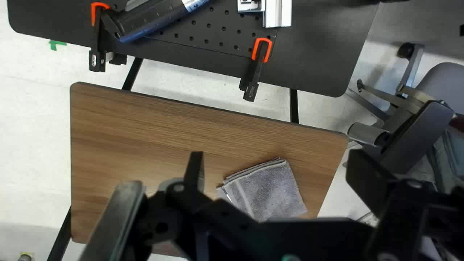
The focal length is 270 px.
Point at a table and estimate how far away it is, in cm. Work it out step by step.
Pixel: (145, 134)
Opposite edges: (70, 162), (339, 162)
Size in pixels = 339 - 70 = 269 px
True size ≈ 65.3 cm
Depth = focal length × true size / size in pixels = 270 × 65.3 / 269 = 65.5 cm
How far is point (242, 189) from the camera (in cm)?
65.4
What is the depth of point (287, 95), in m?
1.299
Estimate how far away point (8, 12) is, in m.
0.513
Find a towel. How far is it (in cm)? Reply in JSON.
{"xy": [270, 188], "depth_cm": 65.5}
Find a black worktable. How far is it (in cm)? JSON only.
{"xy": [315, 69], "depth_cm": 54.5}
